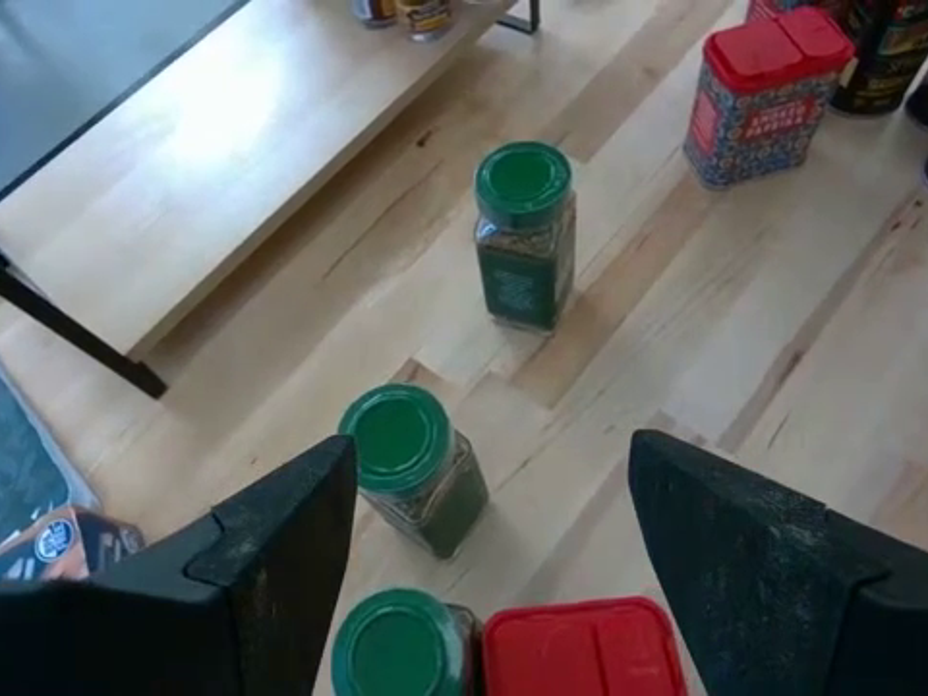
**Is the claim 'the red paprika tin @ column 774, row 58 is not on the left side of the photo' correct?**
yes

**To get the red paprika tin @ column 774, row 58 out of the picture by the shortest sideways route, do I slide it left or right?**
right

